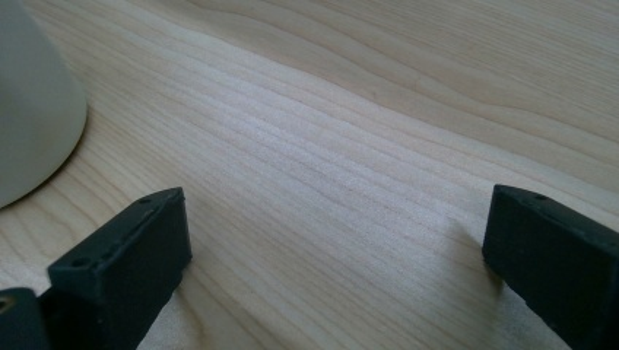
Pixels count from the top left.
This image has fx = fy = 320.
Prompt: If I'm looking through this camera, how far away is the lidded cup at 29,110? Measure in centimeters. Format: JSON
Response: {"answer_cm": 9.4}

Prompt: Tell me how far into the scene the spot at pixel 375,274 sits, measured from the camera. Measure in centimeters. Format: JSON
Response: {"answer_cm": 9.6}

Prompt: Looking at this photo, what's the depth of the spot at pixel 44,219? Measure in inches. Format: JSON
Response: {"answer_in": 4.1}

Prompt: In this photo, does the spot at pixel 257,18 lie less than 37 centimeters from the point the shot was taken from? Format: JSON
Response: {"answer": true}

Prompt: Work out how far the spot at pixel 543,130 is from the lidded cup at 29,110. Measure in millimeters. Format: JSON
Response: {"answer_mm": 176}

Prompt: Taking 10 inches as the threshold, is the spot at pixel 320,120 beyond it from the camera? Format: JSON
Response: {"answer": false}

